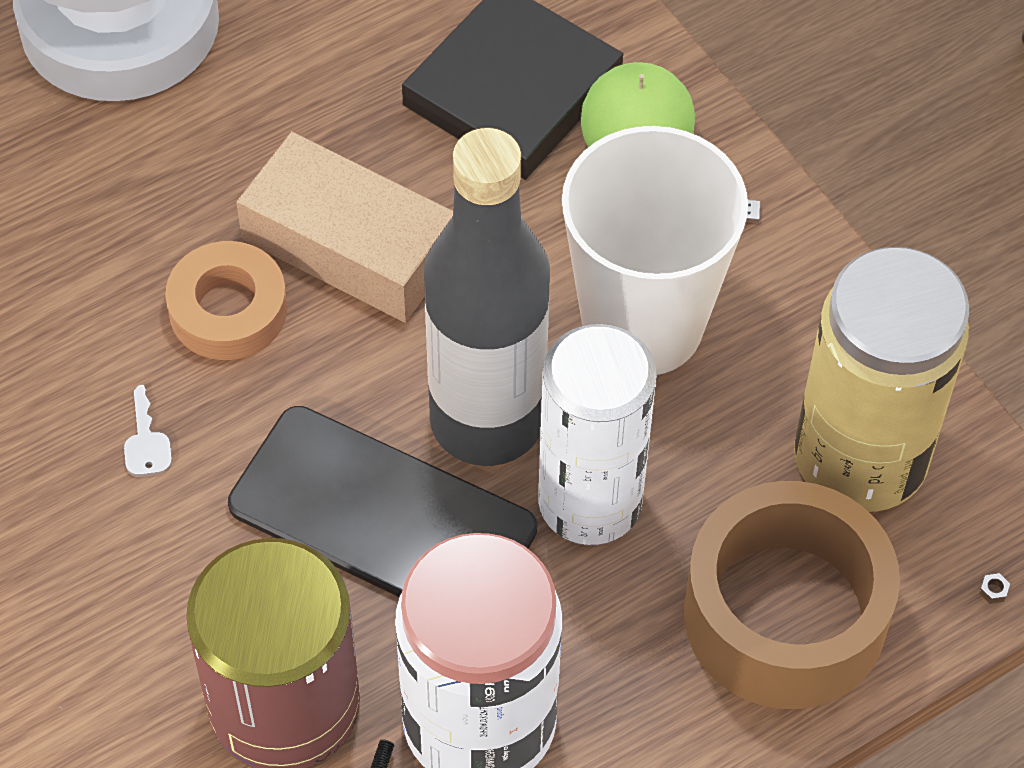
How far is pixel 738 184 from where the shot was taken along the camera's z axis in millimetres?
1269

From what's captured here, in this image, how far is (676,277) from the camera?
1240 millimetres

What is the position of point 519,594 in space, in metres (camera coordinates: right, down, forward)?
(0.003, 0.093, 1.131)

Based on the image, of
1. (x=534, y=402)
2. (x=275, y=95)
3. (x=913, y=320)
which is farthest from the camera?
(x=275, y=95)

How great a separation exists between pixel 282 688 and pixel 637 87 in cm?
41.0

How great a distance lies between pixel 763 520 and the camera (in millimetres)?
1264

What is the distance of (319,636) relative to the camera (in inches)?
45.13

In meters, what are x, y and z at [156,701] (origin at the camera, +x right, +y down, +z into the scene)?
(-0.174, 0.155, 1.249)

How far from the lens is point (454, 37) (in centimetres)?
143.3

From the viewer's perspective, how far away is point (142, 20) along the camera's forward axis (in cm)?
141.5

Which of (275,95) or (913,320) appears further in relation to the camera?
(275,95)

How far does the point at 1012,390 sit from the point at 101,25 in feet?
3.719

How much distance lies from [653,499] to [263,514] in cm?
19.9

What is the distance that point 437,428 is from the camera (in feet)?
4.304

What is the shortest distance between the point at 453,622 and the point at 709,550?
0.556 ft

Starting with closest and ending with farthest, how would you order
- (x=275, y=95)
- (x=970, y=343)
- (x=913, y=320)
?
(x=913, y=320) < (x=275, y=95) < (x=970, y=343)

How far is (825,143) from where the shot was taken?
2.434 m

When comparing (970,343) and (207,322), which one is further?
(970,343)

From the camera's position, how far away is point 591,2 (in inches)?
57.99

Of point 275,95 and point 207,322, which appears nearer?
point 207,322

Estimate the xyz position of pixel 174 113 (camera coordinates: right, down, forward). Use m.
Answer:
(-0.189, -0.151, 1.430)

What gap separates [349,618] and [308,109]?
38.2 centimetres

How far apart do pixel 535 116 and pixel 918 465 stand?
298 mm
